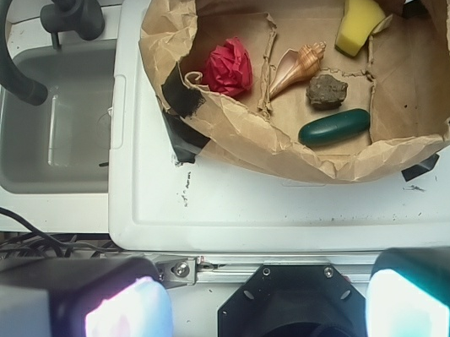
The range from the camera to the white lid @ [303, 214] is 28.3 centimetres.
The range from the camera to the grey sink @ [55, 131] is 38.7 centimetres.
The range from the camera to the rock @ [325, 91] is 26.1 centimetres.
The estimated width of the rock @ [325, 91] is 3.7 centimetres.
